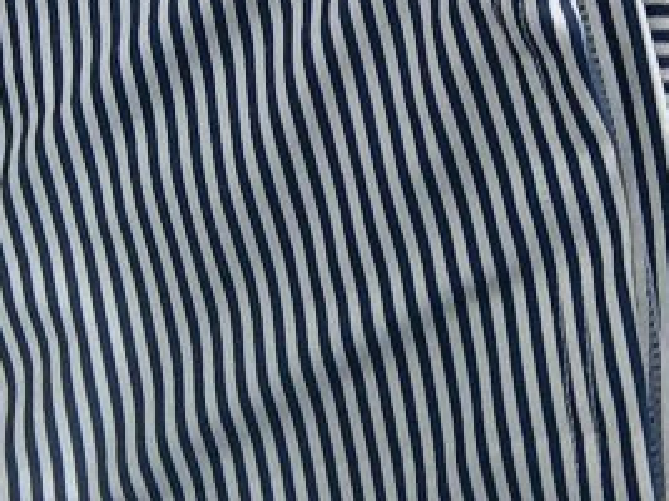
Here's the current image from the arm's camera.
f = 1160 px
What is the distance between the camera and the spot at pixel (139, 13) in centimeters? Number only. 31.7
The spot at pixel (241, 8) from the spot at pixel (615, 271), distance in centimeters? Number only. 12.2
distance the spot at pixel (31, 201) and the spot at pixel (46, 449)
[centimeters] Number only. 6.9
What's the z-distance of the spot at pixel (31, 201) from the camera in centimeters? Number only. 32.4
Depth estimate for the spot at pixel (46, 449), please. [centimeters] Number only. 32.8
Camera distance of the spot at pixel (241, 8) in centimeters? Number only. 31.3
